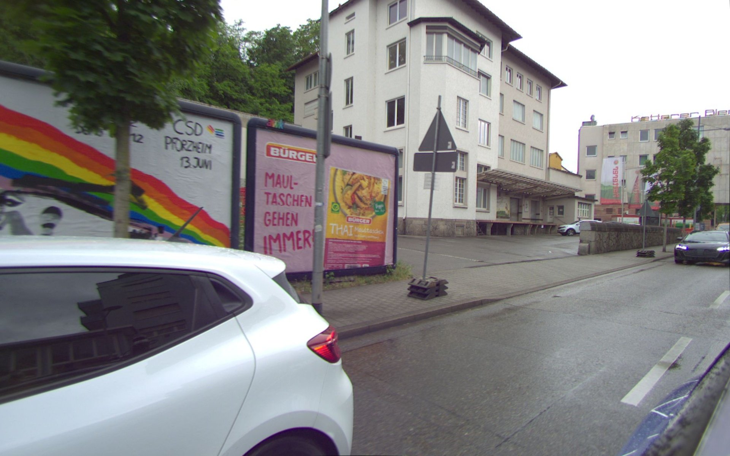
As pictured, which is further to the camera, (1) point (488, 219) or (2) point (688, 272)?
(1) point (488, 219)

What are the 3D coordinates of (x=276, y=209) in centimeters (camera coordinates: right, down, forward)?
(-155, -26, 697)

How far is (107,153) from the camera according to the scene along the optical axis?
17.2 ft

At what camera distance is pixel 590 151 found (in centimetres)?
5525

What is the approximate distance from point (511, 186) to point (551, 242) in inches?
605

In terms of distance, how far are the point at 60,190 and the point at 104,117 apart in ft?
6.87

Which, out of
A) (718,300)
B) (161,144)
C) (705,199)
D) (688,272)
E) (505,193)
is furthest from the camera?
(505,193)

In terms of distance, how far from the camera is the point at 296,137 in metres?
7.23

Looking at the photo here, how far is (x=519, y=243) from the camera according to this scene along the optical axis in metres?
21.8

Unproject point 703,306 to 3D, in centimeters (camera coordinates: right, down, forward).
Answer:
(656, 152, 720)

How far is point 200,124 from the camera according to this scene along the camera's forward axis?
6050mm

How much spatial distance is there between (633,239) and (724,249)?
29.1ft

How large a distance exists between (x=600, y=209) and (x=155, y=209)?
6166 centimetres

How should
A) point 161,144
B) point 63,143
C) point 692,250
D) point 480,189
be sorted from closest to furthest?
point 63,143
point 161,144
point 692,250
point 480,189

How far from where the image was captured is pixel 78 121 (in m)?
3.55

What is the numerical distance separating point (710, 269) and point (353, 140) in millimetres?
13730

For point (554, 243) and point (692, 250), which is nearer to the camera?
point (692, 250)

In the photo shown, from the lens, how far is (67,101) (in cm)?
331

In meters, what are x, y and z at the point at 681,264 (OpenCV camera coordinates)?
(12.78, 1.56, 15.01)

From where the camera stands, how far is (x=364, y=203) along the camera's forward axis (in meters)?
8.41

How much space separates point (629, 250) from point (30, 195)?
24.7 m

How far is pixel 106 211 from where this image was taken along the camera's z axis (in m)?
5.22

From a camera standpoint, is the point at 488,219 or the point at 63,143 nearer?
the point at 63,143
